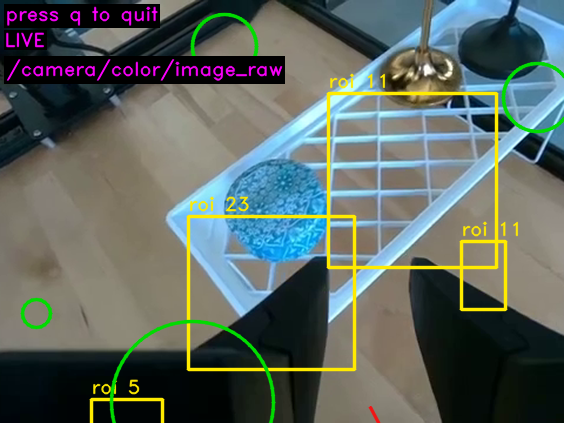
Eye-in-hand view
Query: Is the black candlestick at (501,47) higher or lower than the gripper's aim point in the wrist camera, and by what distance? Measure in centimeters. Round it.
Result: 7 cm up
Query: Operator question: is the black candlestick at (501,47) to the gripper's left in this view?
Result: no
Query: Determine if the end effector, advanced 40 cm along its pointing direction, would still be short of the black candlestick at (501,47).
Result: no
